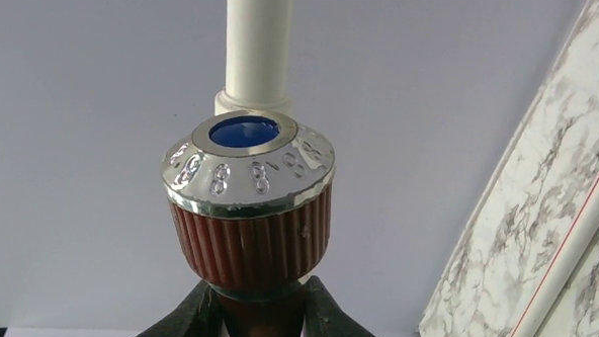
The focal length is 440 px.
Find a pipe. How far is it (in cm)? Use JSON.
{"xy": [263, 96], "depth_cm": 17.7}
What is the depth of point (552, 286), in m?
0.517
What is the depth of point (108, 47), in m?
0.530
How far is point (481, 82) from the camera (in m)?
0.591
